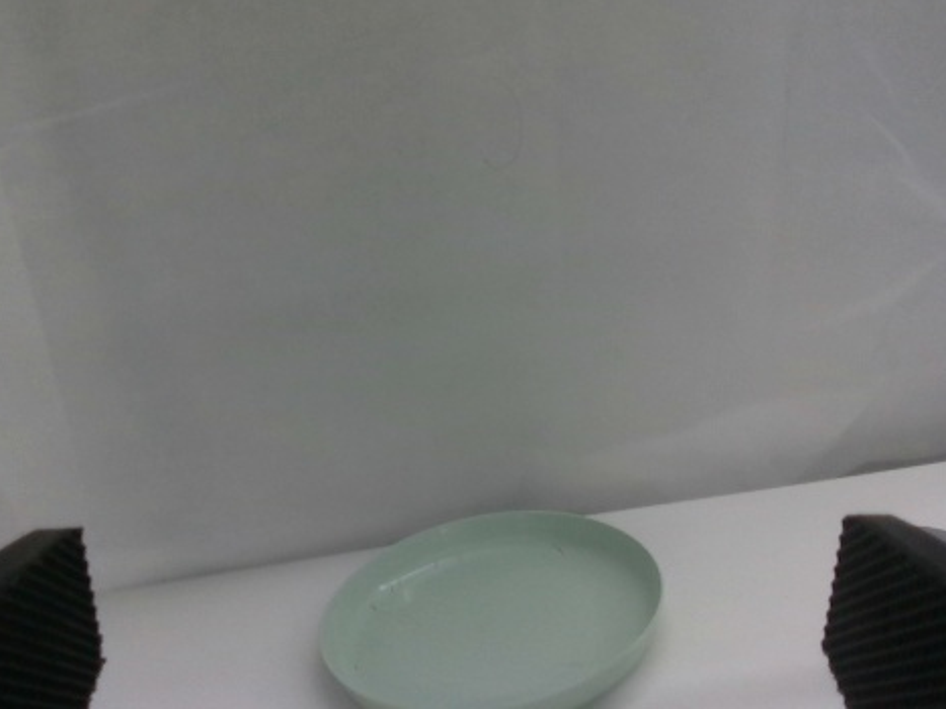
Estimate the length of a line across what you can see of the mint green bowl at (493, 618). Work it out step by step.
True size ≈ 18.1 cm
Opposite edges: (327, 610), (655, 610)
Apparent size = 655 − 327 = 328 px
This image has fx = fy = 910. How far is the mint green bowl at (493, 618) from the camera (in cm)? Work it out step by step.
Depth = focal length × true size / apparent size = 910 × 18.1 / 328 = 50.2 cm
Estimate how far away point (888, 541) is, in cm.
10.6
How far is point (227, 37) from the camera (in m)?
0.540
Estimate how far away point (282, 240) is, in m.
0.574
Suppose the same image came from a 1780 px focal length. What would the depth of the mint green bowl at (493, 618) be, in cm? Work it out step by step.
Depth = focal length × true size / apparent size = 1780 × 18.1 / 328 = 98.2 cm
